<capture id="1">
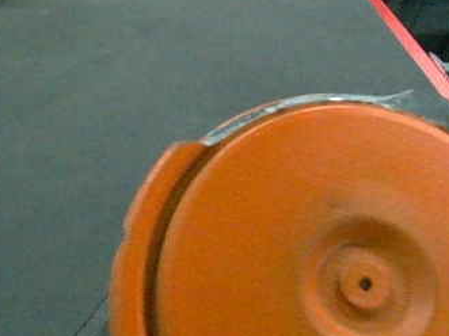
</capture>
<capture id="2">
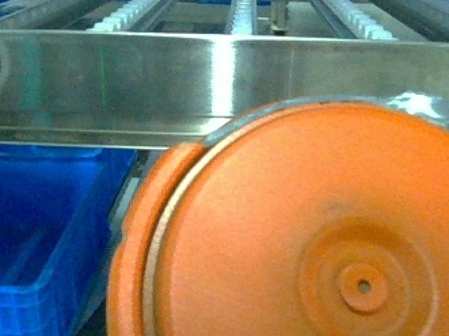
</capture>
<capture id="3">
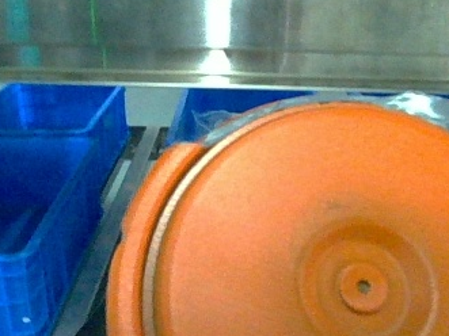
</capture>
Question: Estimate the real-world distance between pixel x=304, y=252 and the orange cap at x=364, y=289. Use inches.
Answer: A straight line from pixel x=304, y=252 to the orange cap at x=364, y=289 would be 0.4 inches long.

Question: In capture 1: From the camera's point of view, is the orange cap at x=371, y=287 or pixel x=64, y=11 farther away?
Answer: Comparing the orange cap at x=371, y=287 and pixel x=64, y=11, the more distant object is pixel x=64, y=11.

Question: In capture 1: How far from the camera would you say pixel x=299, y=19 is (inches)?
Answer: Looking through the camera, pixel x=299, y=19 is about 39.4 inches away.

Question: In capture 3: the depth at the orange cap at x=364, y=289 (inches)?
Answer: The orange cap at x=364, y=289 lies at roughly 2.9 inches from the camera.

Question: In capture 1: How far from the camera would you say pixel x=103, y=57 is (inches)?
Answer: The z-distance from the camera to pixel x=103, y=57 is 33.4 inches.

